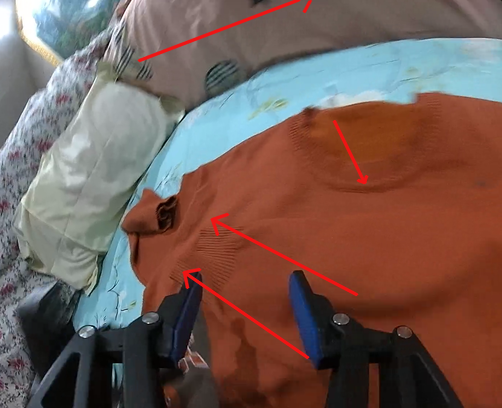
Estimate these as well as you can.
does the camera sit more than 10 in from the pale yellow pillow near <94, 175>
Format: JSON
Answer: {"answer": true}
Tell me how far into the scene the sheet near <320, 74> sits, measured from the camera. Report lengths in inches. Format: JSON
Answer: {"answer_in": 11.0}
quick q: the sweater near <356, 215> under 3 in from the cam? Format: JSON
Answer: {"answer": false}
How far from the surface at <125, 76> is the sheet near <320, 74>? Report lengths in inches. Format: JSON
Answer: {"answer_in": 22.2}
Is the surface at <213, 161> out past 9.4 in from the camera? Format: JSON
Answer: {"answer": true}
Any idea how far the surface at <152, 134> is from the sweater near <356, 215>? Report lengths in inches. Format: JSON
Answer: {"answer_in": 22.2}
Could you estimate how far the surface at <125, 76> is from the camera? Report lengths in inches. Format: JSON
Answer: {"answer_in": 20.3}
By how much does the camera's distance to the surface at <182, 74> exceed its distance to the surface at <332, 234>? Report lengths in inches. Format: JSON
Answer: {"answer_in": 11.8}
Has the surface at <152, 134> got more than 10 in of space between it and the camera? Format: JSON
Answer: {"answer": true}
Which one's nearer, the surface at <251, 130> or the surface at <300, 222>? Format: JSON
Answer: {"answer": "surface at <300, 222>"}
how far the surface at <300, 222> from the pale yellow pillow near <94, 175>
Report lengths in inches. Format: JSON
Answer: {"answer_in": 20.0}
